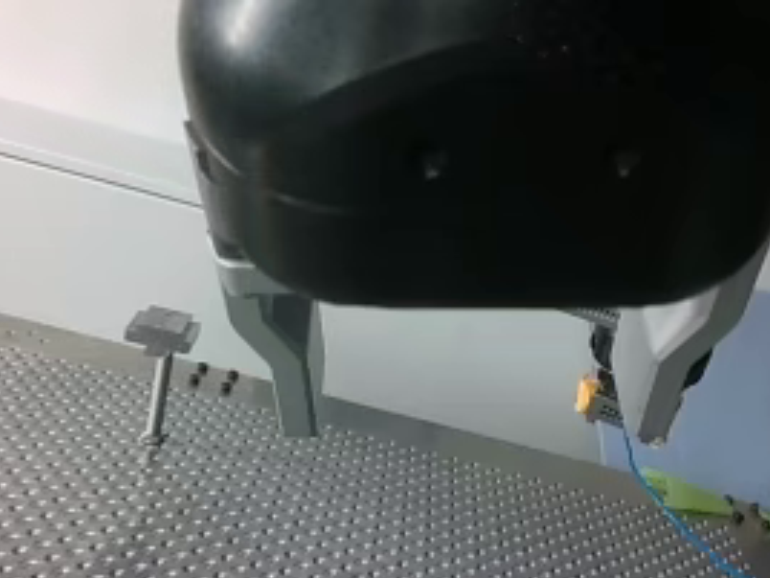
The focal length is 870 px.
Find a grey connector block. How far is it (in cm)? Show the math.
Position in the image: (165, 329)
Edges: (132, 322), (194, 343)
Apparent span = sqrt((194 - 132)^2 + (343 - 322)^2) = 65 px
Actual span: about 4.5 cm
Distance from the camera = focal length * actual span / apparent span = 870 * 4.5 / 65 = 60.2 cm
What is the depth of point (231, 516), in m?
0.629
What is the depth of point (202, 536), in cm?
60.1
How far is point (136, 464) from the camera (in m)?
0.659
